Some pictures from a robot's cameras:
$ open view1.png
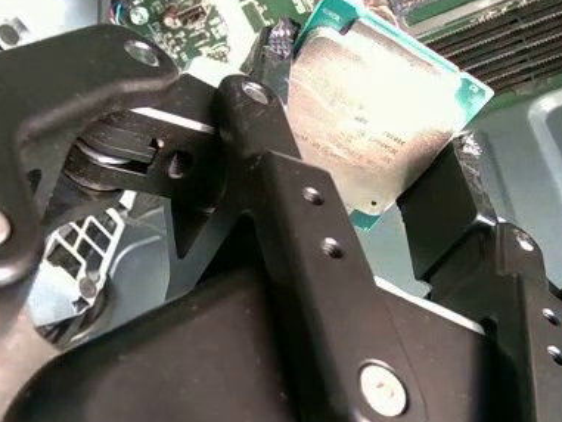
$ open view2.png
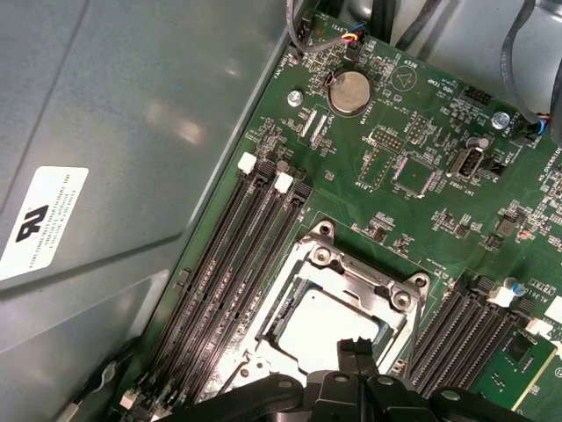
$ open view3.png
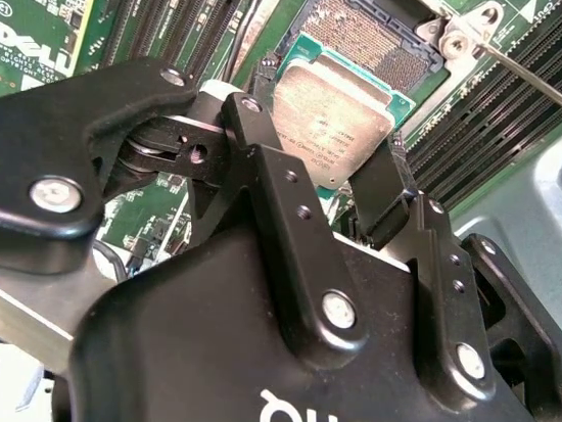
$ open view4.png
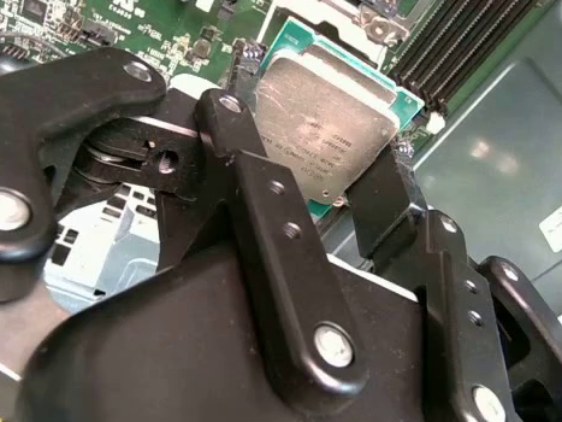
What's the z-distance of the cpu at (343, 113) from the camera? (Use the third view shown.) about 13.9 cm
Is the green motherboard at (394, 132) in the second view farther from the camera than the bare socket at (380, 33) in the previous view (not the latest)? yes
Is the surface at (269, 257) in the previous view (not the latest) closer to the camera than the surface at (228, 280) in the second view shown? yes
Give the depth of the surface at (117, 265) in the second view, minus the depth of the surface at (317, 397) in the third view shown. 7.1 cm
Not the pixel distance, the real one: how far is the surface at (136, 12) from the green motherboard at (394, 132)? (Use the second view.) about 13.0 cm
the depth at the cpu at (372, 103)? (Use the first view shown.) about 14.4 cm
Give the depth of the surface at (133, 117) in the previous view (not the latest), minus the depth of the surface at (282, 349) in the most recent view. 2.2 cm
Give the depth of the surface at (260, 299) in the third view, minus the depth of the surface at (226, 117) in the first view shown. -4.5 cm
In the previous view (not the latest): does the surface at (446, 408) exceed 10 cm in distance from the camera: no
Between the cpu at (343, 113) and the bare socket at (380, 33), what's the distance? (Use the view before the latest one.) about 2.8 cm
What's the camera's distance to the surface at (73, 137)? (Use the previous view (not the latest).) about 7.2 cm
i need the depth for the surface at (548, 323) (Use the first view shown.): about 9.6 cm
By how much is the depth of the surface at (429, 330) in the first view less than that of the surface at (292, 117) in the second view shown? 9.0 cm
